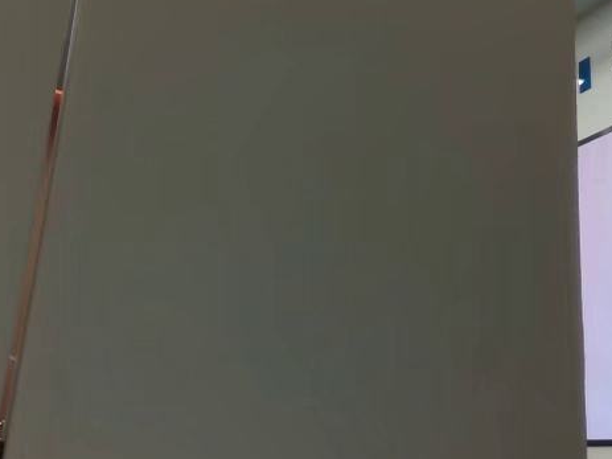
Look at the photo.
**Who's closer to the camera, point (357, 405) or point (493, 74)?**
Point (357, 405).

**i need the depth for point (275, 437)**
Point (275, 437) sits about 486 millimeters away.

**does the camera sit more than 1000 millimeters from point (395, 189)**
No.

**Compute the depth of point (216, 37) in camera coordinates.**
I'd say 517 millimeters.

**Work out how far point (132, 220) is from the camera's viewpoint.**
Around 468 millimeters.

**Need depth of point (374, 372) from the camera.**
528 millimeters.

